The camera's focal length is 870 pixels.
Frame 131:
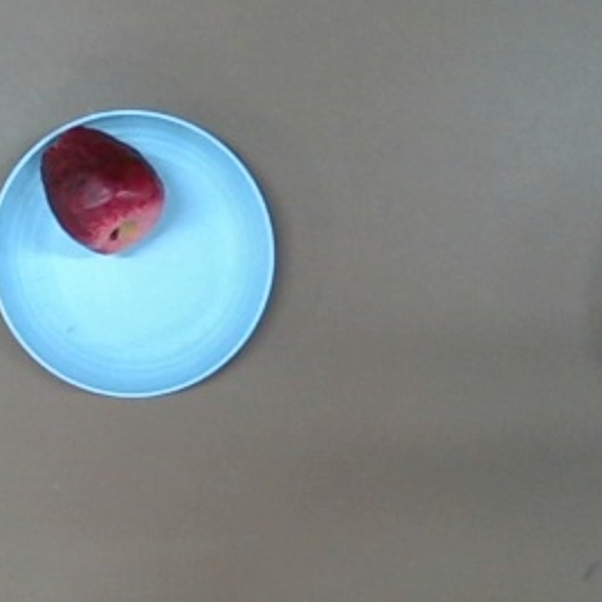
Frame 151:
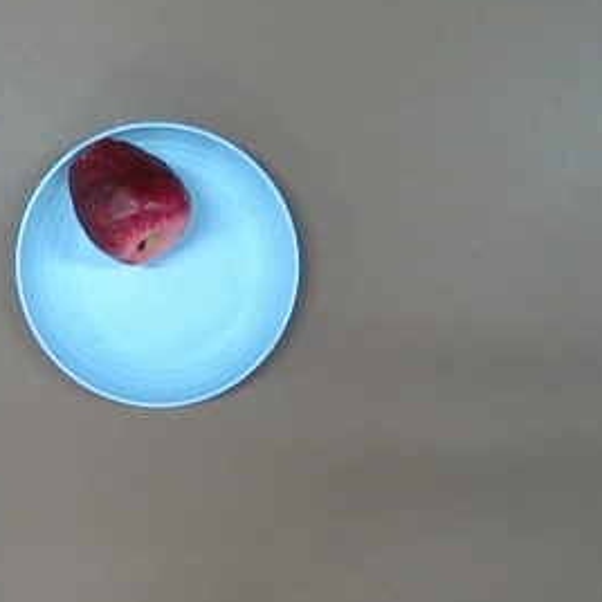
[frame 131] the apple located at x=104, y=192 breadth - 8.4 cm
